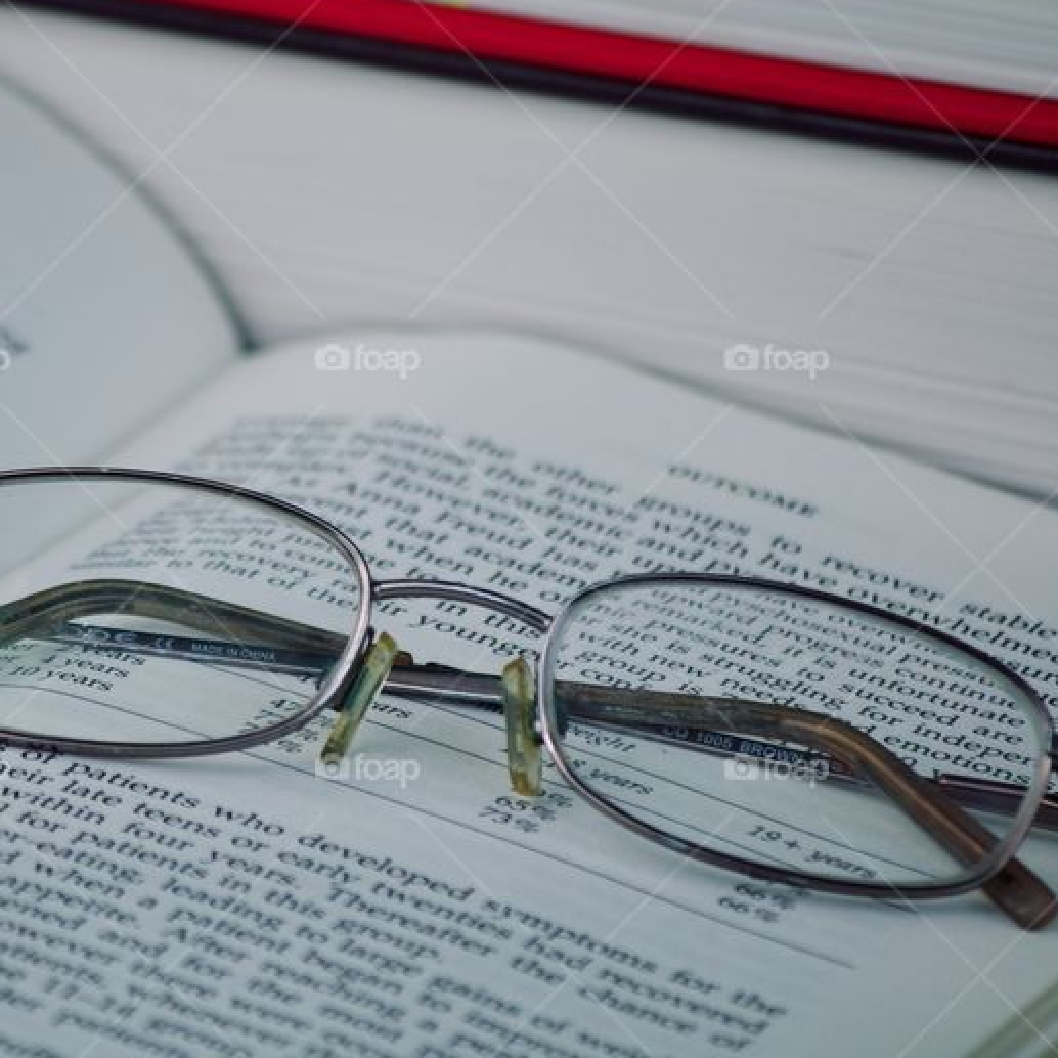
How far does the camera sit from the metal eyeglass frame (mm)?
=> 315 mm
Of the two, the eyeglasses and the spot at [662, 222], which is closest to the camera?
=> The eyeglasses
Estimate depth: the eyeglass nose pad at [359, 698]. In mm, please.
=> 310 mm
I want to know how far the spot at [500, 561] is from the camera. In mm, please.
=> 334 mm
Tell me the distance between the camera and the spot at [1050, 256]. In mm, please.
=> 349 mm
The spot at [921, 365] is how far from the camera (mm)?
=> 363 mm
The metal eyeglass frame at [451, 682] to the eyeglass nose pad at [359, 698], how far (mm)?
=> 10 mm
